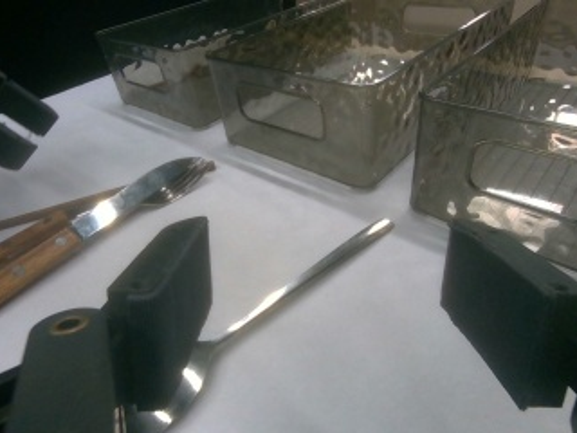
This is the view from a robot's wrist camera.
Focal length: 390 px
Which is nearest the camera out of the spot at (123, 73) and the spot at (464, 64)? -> It's the spot at (464, 64).
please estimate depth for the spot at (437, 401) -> The camera is 0.159 m from the spot at (437, 401).
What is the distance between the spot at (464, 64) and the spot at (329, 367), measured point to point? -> Around 0.196 m.
